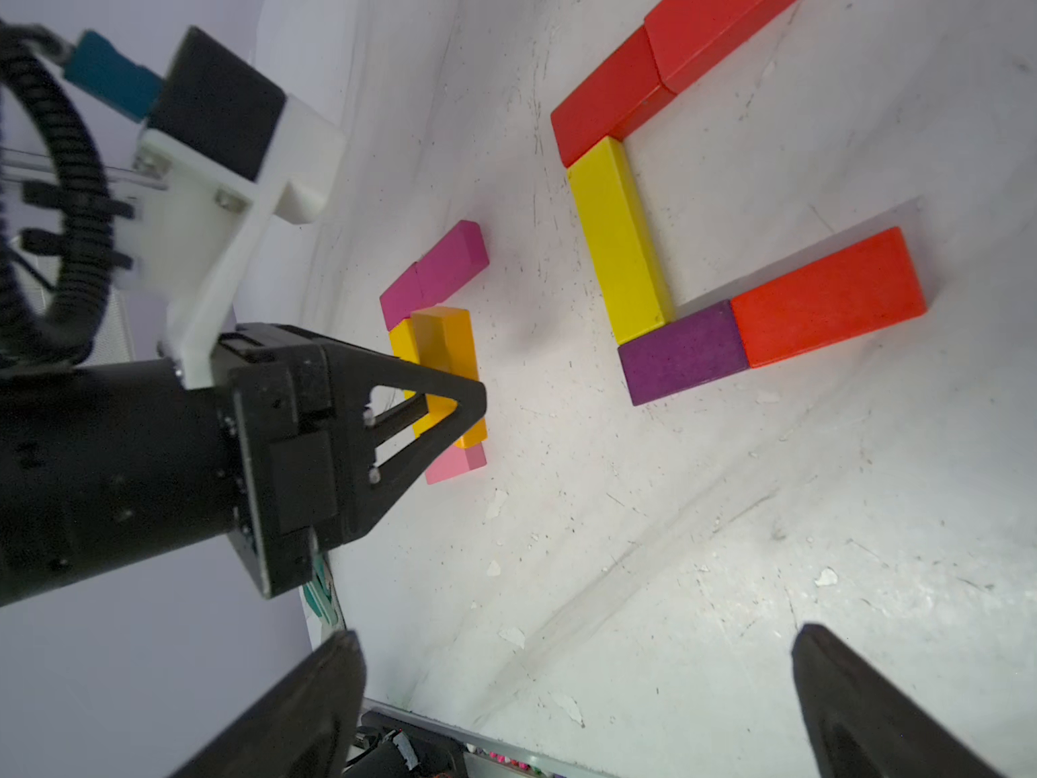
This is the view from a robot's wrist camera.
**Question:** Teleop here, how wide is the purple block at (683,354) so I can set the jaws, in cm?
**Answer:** 2.9 cm

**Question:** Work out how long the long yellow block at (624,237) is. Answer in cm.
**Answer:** 9.1 cm

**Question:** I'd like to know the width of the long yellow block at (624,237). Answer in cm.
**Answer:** 3.1 cm

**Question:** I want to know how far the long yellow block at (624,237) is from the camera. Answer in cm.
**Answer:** 21.8 cm

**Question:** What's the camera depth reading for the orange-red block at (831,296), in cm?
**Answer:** 16.8 cm

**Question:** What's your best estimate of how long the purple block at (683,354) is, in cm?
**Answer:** 5.8 cm

